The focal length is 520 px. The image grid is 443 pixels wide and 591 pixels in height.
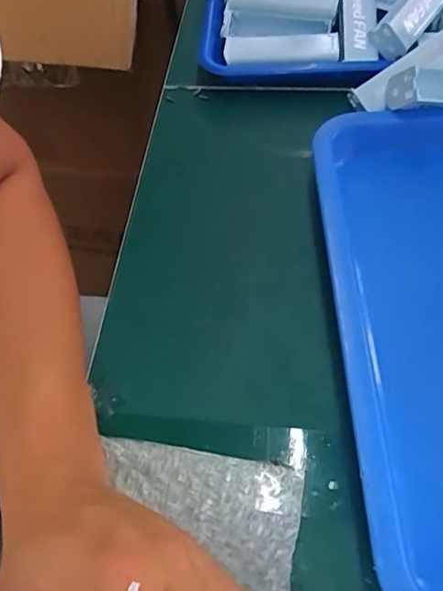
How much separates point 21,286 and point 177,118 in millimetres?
226

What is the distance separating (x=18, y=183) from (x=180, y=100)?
0.195m

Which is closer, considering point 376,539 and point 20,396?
point 376,539

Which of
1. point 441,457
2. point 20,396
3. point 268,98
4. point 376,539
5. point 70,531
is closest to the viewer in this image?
point 70,531

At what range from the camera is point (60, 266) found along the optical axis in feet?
1.076

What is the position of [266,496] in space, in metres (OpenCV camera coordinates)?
(0.024, 0.106, 0.296)

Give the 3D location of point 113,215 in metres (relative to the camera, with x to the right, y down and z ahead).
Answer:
(-0.202, -0.151, 0.950)

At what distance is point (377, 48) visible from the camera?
1.407 ft

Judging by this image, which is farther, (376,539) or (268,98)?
(268,98)

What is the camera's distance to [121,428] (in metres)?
0.318

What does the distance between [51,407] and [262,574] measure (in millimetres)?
134

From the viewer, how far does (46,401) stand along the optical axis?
0.929 ft

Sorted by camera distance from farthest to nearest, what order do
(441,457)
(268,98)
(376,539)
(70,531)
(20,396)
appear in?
1. (268,98)
2. (441,457)
3. (20,396)
4. (376,539)
5. (70,531)

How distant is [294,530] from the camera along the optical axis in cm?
28.6

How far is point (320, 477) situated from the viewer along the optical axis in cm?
30.0

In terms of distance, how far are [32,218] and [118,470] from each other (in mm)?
162

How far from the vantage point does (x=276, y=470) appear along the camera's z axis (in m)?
0.302

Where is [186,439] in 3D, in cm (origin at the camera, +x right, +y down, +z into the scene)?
(-2.1, 8.2, 31.3)

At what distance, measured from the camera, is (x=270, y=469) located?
0.303 m

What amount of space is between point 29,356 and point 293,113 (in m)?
0.306

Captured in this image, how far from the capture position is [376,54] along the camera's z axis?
1.423ft

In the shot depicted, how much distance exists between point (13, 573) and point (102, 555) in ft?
0.123
